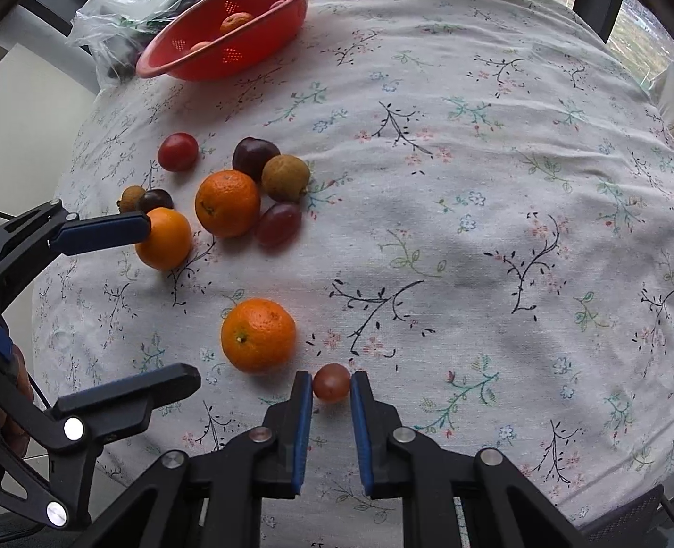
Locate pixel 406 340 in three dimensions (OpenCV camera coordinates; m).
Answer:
(0.034, 0.032, 0.135)

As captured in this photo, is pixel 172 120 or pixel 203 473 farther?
pixel 172 120

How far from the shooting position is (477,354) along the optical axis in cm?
12.5

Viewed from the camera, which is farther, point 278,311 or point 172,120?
point 172,120

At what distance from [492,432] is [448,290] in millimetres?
77

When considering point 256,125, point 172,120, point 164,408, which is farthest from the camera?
point 172,120

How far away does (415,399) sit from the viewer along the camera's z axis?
128mm

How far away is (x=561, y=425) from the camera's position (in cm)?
10.5

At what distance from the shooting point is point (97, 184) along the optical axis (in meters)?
0.23

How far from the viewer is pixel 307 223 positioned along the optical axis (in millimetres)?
158

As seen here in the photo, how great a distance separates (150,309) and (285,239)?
4.57 inches

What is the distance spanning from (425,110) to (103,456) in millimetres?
386

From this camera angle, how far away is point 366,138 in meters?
0.16

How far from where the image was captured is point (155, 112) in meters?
0.23

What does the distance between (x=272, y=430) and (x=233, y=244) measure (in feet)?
0.39

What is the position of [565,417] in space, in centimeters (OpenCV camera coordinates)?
(12.5, 7.2, 10.5)

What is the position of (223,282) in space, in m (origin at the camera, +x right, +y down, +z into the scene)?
(-0.066, 0.004, 0.160)

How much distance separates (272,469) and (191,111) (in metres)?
0.28

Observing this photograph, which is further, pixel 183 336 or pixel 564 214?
pixel 183 336

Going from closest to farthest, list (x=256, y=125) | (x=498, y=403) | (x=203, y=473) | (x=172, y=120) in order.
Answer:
(x=203, y=473) < (x=498, y=403) < (x=256, y=125) < (x=172, y=120)

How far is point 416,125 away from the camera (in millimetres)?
156

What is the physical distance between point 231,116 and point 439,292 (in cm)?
20.0

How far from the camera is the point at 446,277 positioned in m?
0.13
